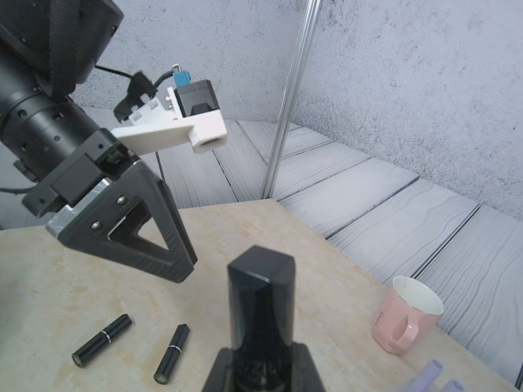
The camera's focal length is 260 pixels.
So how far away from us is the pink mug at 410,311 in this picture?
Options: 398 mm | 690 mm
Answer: 398 mm
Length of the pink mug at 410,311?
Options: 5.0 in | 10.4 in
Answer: 5.0 in
